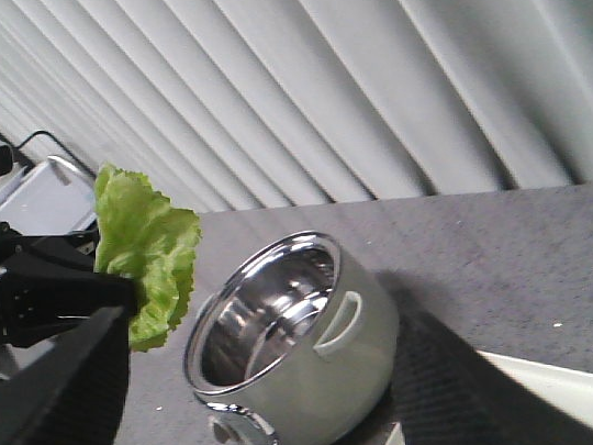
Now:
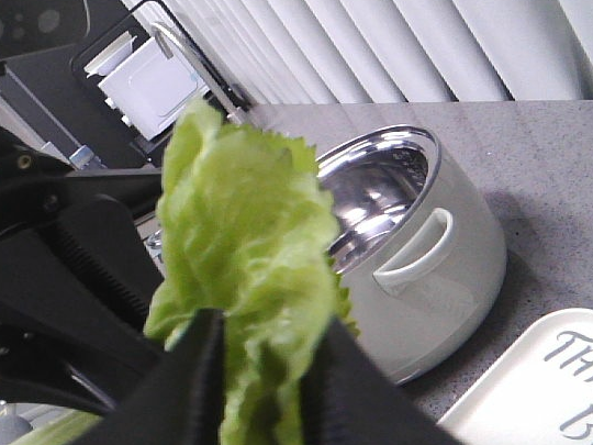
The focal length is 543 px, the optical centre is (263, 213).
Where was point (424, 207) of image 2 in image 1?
[339, 291]
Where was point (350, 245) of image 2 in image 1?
[281, 330]
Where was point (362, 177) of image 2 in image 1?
[281, 271]
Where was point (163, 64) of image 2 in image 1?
[58, 190]
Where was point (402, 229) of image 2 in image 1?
[327, 310]
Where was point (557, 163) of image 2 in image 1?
[419, 244]
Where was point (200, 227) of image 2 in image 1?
moved
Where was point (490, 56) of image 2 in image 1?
[356, 168]
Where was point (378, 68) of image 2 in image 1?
[266, 180]
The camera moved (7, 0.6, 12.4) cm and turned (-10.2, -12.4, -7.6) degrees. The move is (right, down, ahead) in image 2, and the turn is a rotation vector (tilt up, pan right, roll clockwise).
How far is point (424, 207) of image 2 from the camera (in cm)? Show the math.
In image 1: (339, 291)
Lens distortion: small
Corrected for the turn = (339, 291) rotated by (10.2, 12.4, 7.6) degrees = (458, 213)
Disparity in x = 458 - 424 = 34 px
Pixels from centre = 458 - 263 = 195 px
Depth = (focal length * move right - pixels from centre * move ahead) / disparity = (543 * 7 - 195 * 12.4) / 34 = (3801 - 2418) / 34 = 1383 / 34 = 40.7 cm
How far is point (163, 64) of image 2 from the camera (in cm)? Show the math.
In image 1: (58, 190)
Lens distortion: small
Corrected for the turn = (58, 190) rotated by (10.2, 12.4, 7.6) degrees = (191, 76)
Disparity in x = 191 - 163 = 28 px
Pixels from centre = 191 - 263 = -72 px
Depth = (focal length * move right - pixels from centre * move ahead) / disparity = (543 * 7 - (-72) * 12.4) / 28 = (3801 - (-892.8)) / 28 = 4693.8 / 28 = 167.6 cm
